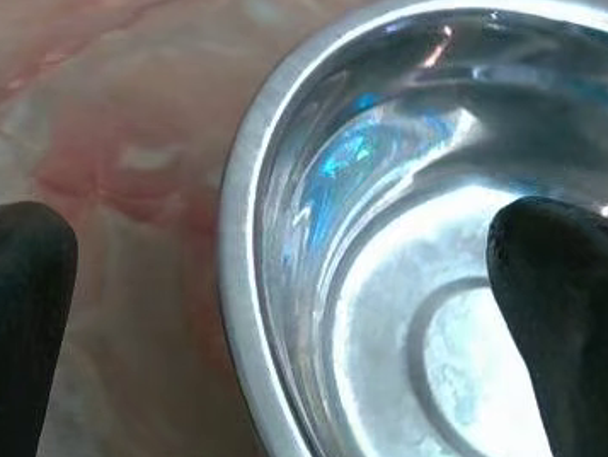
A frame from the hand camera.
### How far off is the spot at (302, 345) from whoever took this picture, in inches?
5.3

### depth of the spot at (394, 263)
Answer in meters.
0.162

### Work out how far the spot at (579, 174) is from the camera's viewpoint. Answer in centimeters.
17.5

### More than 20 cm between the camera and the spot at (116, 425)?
nope

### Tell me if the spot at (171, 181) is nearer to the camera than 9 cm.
nope

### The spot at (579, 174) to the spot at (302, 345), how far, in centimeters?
8.7

